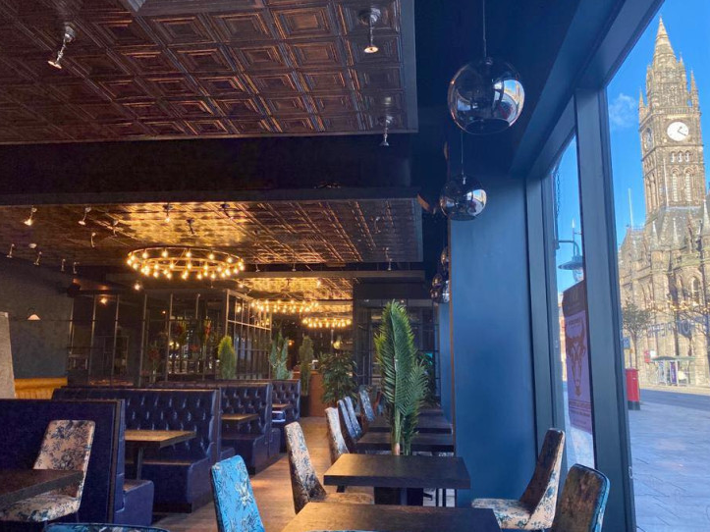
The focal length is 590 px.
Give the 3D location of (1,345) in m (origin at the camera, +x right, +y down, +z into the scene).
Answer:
(-4.97, 1.13, 8.32)

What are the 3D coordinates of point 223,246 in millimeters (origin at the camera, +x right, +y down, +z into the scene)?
(-2298, -335, 10307)

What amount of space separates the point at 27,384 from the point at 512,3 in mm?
10045

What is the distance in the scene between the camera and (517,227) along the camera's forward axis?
5.26 m

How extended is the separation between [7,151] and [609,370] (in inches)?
278

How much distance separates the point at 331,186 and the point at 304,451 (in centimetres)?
374

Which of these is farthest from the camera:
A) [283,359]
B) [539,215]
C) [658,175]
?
[283,359]

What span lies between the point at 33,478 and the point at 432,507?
2.08 metres

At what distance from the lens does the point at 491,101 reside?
2.43 meters

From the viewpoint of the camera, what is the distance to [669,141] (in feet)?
8.57

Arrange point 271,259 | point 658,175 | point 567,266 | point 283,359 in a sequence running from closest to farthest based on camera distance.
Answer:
point 658,175
point 567,266
point 271,259
point 283,359

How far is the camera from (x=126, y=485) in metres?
4.70

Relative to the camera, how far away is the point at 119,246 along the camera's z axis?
33.5ft

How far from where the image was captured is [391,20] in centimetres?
374

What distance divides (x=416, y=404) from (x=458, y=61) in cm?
293

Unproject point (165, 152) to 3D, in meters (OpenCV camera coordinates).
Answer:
(-2.23, -1.34, 6.95)

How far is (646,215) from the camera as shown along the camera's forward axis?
9.45 ft

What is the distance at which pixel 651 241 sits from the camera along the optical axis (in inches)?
110

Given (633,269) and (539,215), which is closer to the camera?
(633,269)

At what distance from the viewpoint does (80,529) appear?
131cm

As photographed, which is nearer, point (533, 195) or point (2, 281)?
point (533, 195)

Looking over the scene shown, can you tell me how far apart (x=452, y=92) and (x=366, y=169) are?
4274 millimetres

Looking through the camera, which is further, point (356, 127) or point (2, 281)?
point (2, 281)
